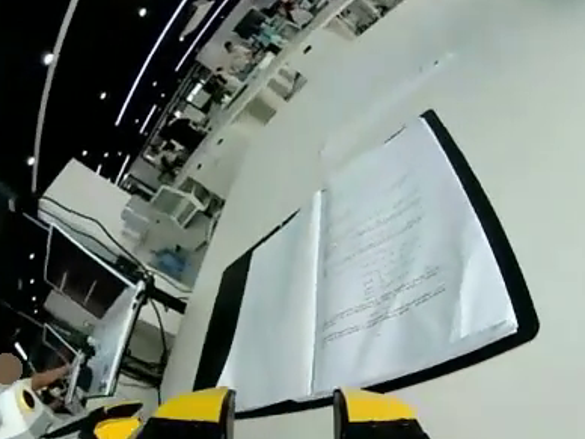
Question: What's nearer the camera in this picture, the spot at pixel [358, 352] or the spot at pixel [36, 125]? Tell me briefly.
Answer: The spot at pixel [358, 352] is nearer.

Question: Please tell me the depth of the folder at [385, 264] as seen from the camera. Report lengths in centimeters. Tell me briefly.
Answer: The depth is 28 centimetres.

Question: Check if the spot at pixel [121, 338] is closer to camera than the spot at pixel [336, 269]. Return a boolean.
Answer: false

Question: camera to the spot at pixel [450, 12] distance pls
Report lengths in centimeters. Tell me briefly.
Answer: Maybe 50 centimetres.

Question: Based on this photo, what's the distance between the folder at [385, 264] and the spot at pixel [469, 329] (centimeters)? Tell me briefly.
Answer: They're about 11 centimetres apart.

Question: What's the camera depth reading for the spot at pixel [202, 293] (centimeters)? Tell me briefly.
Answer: 68 centimetres.

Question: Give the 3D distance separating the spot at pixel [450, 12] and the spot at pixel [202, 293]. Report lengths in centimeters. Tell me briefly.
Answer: 82 centimetres

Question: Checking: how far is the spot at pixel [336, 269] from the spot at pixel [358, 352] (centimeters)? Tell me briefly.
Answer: My estimate is 11 centimetres.

